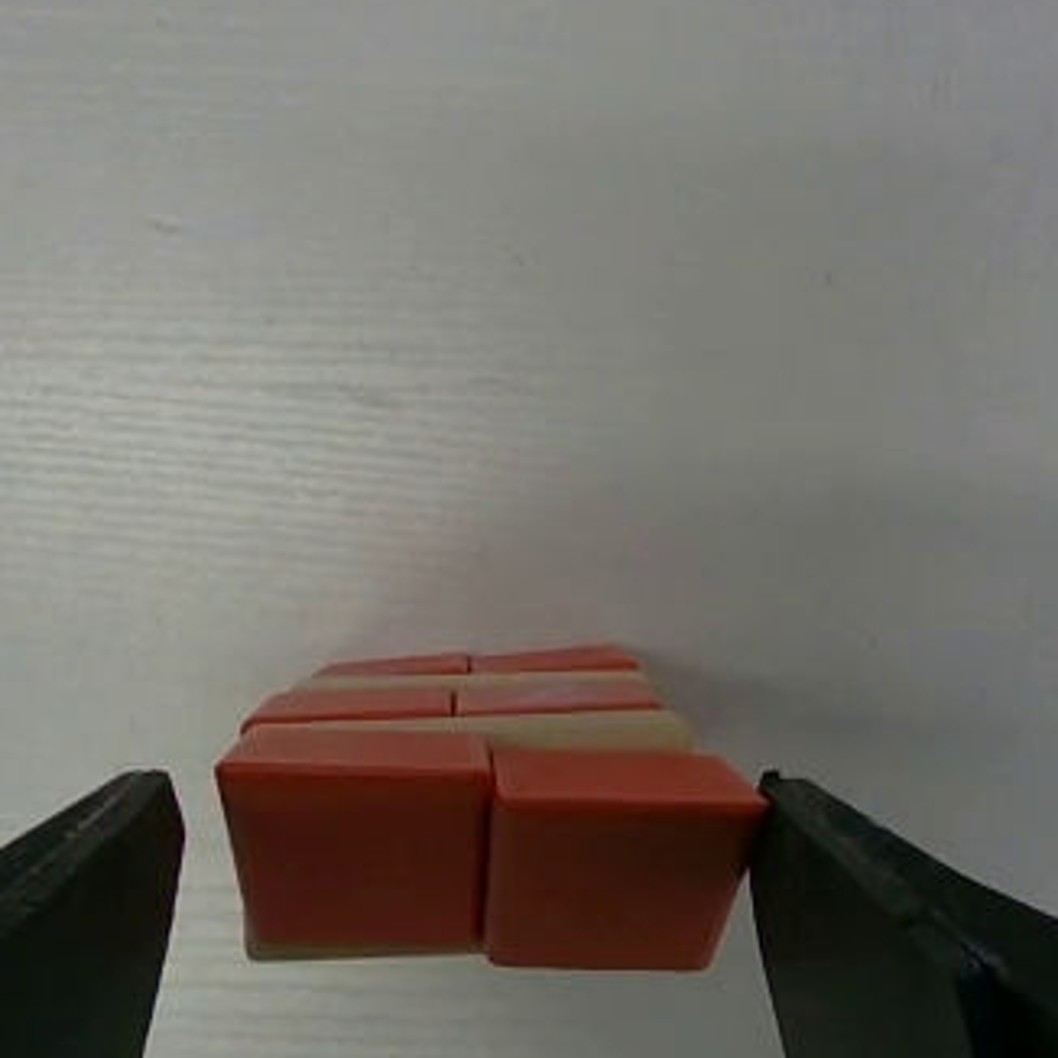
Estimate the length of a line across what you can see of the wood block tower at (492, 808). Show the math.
True size ≈ 5.8 cm
Endpoints: (225, 808), (764, 808)
Size in pixels = 764 - 225 = 539 px
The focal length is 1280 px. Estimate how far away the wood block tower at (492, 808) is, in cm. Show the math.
Distance from the camera = focal length * true size / size in pixels = 1280 * 5.8 / 539 = 13.8 cm
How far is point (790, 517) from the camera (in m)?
0.25
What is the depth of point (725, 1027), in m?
0.26
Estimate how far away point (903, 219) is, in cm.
24.2
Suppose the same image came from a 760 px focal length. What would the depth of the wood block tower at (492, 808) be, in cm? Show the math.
Distance from the camera = focal length * true size / size in pixels = 760 * 5.8 / 539 = 8.2 cm
